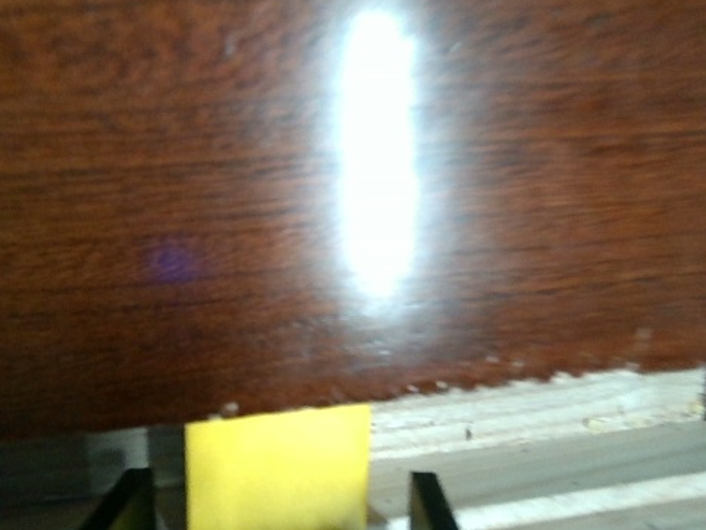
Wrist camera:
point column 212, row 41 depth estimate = 10 centimetres
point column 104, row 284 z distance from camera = 10 centimetres
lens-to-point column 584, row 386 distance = 22 centimetres
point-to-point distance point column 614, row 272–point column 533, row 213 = 2 centimetres
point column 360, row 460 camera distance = 16 centimetres
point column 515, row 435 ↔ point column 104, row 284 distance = 17 centimetres
